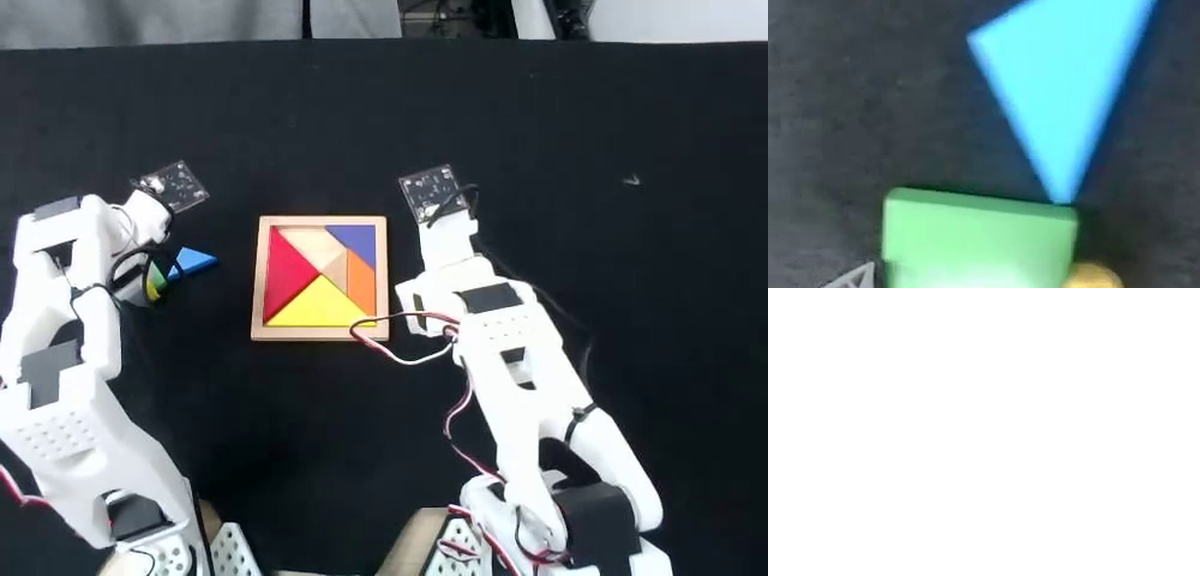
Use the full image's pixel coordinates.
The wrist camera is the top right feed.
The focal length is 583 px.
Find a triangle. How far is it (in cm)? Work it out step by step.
Location: (1081, 60)
Endpoints: (1006, 12), (1131, 65)
Size in pixels = sqrt((1131 - 1006)^2 + (65 - 12)^2) = 136 px
Actual size ≈ 2.4 cm
Depth = focal length * actual size / size in pixels = 583 * 2.4 / 136 = 10.3 cm
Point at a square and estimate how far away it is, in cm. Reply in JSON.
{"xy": [976, 279], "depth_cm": 12.0}
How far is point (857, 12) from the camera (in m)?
0.109
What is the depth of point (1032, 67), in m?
0.106
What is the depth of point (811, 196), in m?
0.126
